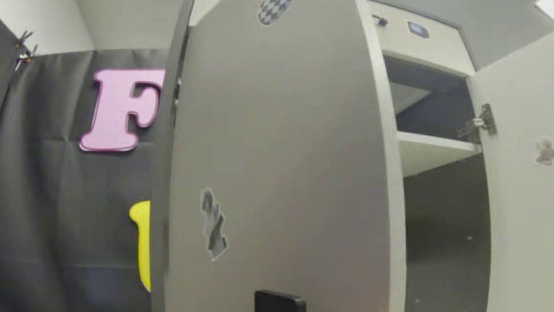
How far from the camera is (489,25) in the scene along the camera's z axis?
0.85 m

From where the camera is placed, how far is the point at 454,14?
0.86 meters

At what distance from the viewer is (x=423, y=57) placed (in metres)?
0.23

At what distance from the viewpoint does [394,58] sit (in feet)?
0.77

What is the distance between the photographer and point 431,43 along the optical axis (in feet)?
0.77

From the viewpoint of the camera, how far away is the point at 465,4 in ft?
2.90

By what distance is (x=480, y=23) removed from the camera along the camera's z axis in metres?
0.85

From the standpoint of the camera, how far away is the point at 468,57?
0.769 feet

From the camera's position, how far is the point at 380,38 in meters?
0.24
